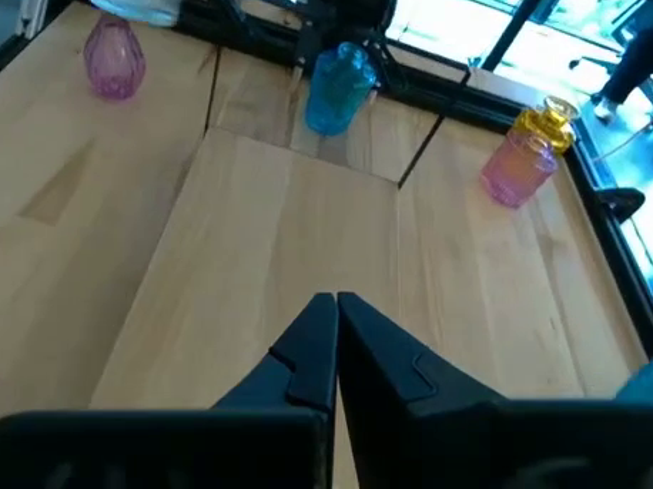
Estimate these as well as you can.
Aligning the claw with the pink vase at [116, 60] in the gripper frame takes 18.8 cm to the left and 5.5 cm up.
Projected onto the approach axis, the distance from the fingertips to the pink vase at [116, 60] comes to 39.7 cm.
